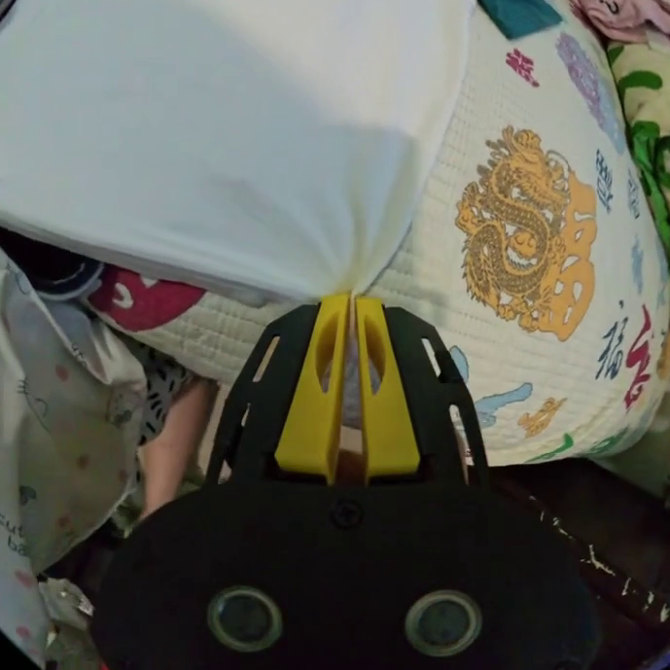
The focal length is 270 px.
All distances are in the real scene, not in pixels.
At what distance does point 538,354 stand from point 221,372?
357 mm

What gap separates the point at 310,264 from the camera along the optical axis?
20.4cm

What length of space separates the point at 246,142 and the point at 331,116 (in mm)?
71

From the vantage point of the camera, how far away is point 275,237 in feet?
0.626

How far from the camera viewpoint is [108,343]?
227 millimetres

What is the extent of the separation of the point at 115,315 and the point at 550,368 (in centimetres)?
50.2

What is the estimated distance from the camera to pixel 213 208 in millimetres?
169

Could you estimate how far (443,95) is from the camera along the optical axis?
19.0 cm

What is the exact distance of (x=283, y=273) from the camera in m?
0.198

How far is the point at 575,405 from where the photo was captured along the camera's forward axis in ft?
1.110

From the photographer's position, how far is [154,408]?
354mm

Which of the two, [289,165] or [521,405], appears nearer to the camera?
[289,165]

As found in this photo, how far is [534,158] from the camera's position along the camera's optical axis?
0.222 m

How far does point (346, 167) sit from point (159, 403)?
0.403 metres

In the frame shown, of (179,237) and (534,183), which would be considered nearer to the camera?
(179,237)

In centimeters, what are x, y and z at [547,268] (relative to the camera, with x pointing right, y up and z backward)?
(24.9, 7.2, -25.5)

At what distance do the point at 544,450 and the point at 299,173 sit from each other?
540 mm

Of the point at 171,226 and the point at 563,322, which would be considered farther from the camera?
the point at 563,322

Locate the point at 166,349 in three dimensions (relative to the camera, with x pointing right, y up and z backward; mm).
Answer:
(-154, -16, -225)

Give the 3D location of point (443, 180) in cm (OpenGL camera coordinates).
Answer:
(10.1, 14.2, -21.6)

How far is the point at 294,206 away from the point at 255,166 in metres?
0.042
